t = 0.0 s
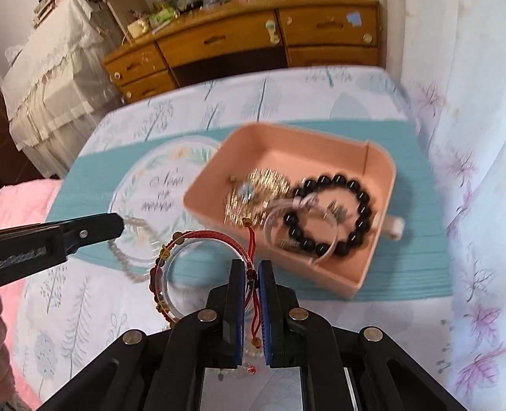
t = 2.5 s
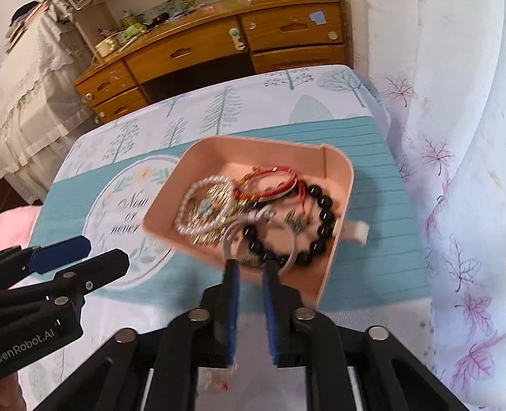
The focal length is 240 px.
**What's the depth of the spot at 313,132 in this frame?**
The spot at 313,132 is at a depth of 28.8 cm.

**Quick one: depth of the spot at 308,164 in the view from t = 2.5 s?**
The spot at 308,164 in the view from t = 2.5 s has a depth from the camera of 23.6 cm.

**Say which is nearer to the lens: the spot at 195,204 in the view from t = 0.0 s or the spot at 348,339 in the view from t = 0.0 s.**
Looking at the spot at 195,204 in the view from t = 0.0 s and the spot at 348,339 in the view from t = 0.0 s, the camera sits closer to the spot at 348,339 in the view from t = 0.0 s.

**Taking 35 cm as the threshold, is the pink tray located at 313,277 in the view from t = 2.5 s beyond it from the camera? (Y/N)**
N.

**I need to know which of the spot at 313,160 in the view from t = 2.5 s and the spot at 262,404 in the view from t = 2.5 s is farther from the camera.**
Seen from the camera, of the spot at 313,160 in the view from t = 2.5 s and the spot at 262,404 in the view from t = 2.5 s the further one is the spot at 313,160 in the view from t = 2.5 s.

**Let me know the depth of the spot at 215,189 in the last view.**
From the lens, the spot at 215,189 in the last view is about 27.0 cm away.

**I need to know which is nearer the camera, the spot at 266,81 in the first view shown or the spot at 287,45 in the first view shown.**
Out of the spot at 266,81 in the first view shown and the spot at 287,45 in the first view shown, closest to the camera is the spot at 266,81 in the first view shown.

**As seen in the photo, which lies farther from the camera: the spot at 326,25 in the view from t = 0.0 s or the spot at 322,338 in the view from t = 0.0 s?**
Of the spot at 326,25 in the view from t = 0.0 s and the spot at 322,338 in the view from t = 0.0 s, the one sitting further away is the spot at 326,25 in the view from t = 0.0 s.

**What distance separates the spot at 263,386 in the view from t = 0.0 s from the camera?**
From the look of it, the spot at 263,386 in the view from t = 0.0 s is 16.1 cm from the camera.

